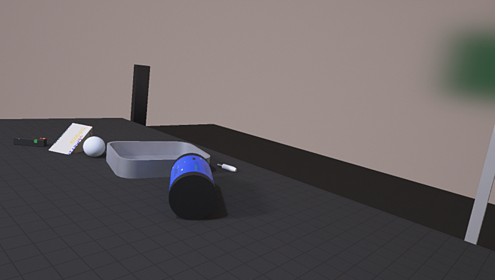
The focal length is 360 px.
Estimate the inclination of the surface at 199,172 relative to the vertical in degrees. 79°
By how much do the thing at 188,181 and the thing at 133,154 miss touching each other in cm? 1.6 centimeters
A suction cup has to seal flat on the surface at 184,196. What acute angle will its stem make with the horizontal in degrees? 0°
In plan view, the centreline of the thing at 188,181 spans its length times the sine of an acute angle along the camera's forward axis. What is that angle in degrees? 80°
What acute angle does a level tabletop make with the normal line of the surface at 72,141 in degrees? 53°
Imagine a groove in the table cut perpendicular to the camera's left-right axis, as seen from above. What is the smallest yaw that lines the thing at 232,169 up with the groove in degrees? 59°
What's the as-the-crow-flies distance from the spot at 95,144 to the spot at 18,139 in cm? 16.3 centimeters
